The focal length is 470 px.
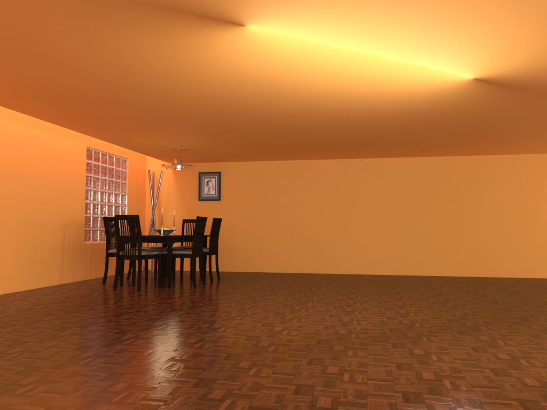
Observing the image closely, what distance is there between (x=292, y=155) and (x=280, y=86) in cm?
328

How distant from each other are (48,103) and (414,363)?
139 inches

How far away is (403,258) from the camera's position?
22.5 feet

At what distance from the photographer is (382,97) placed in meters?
3.81

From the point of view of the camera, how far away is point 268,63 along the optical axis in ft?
9.98

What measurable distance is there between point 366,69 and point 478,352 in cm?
186

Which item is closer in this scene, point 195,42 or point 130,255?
point 195,42

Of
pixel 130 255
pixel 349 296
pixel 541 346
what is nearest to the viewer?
pixel 541 346

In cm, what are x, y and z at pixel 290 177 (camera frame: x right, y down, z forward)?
(27, -42, 725)

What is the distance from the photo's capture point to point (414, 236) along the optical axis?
269 inches

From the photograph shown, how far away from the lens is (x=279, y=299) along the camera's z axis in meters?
4.42

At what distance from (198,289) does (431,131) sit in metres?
3.04

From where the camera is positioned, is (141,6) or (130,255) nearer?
(141,6)

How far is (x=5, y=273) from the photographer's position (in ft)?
15.5

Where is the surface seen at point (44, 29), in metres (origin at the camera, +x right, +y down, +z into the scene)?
(-1.23, -0.94, 2.54)

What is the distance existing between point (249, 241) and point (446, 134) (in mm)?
3354

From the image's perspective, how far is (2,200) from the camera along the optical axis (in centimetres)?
469

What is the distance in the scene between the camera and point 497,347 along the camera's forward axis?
8.55 ft

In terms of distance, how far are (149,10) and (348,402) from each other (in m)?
1.98

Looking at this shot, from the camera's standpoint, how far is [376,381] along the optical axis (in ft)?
6.59

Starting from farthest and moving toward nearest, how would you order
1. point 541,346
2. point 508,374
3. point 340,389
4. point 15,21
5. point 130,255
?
point 130,255 → point 541,346 → point 15,21 → point 508,374 → point 340,389

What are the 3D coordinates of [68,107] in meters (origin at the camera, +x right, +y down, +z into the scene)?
(-1.80, -0.86, 4.16)

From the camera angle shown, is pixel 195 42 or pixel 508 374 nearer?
pixel 508 374
